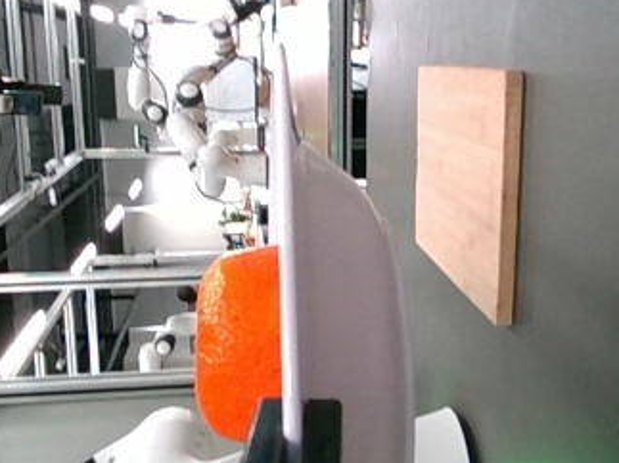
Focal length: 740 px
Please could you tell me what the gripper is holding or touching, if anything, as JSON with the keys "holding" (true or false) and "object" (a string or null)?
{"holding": true, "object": "rim of a pale dish"}
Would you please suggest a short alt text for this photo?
Gripper holding a dish in a robotics lab
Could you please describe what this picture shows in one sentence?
A gripper holds the rim of a pale dish with an orange, fruit-like object in it, near a wooden board on a grey surface, with white robot arms and metal frames in the background.
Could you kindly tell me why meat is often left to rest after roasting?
Resting helps the meat keep more of its juices when it is cut.
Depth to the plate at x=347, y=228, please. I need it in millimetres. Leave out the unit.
192
